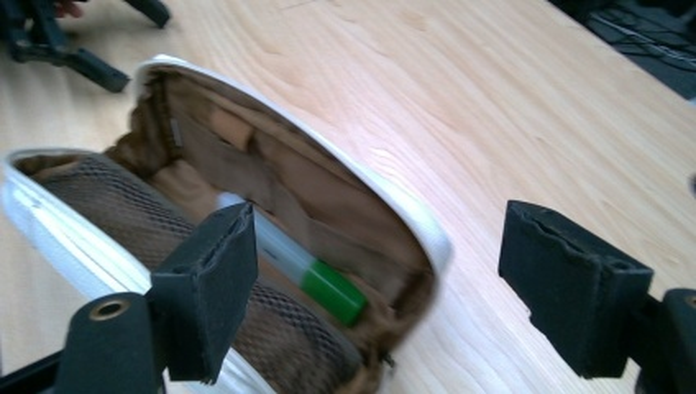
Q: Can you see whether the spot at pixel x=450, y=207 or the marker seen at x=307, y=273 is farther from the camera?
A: the spot at pixel x=450, y=207
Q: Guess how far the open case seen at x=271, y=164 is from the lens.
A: around 20.4cm
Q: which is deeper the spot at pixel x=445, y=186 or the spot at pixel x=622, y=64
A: the spot at pixel x=622, y=64
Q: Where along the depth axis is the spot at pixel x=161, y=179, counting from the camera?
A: around 25.8cm
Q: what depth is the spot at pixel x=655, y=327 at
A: around 6.2cm
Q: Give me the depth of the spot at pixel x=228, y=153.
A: around 22.0cm
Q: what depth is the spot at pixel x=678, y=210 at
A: around 29.2cm
